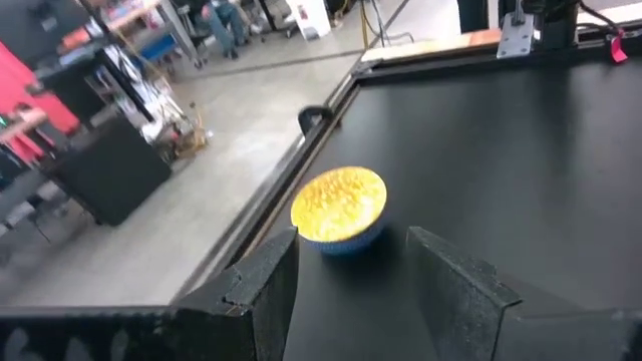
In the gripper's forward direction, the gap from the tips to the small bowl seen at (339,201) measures 32 centimetres.
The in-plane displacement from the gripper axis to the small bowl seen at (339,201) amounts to 1 centimetre right and 12 centimetres down.
